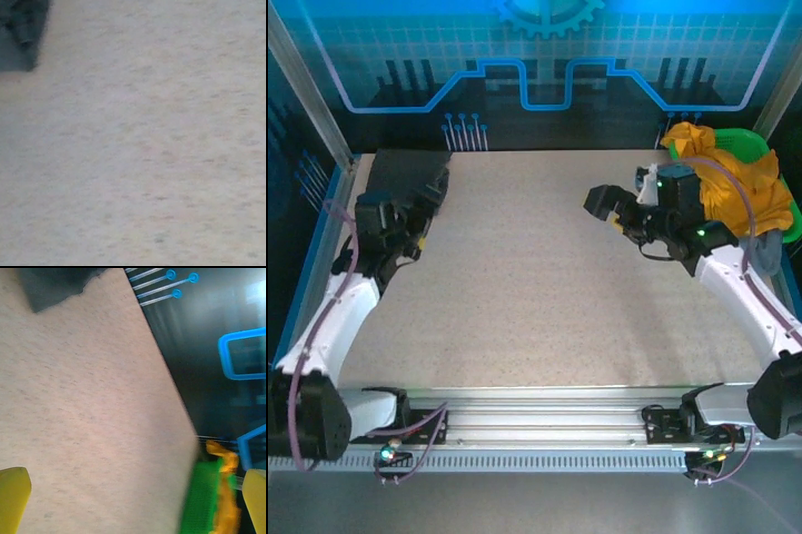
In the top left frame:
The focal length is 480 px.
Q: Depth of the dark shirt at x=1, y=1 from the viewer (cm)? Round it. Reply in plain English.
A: From the lens, the dark shirt at x=1, y=1 is about 56 cm away.
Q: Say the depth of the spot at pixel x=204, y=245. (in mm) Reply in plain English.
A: The distance between the lens and the spot at pixel x=204, y=245 is 376 mm.
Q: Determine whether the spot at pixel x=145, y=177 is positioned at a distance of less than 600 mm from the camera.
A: Yes
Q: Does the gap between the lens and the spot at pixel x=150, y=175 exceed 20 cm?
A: Yes
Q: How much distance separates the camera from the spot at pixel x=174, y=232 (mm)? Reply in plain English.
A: Seen from the camera, the spot at pixel x=174, y=232 lies at a depth of 396 mm.
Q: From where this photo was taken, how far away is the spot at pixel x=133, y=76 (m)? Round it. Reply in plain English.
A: The range from the camera to the spot at pixel x=133, y=76 is 0.46 m.
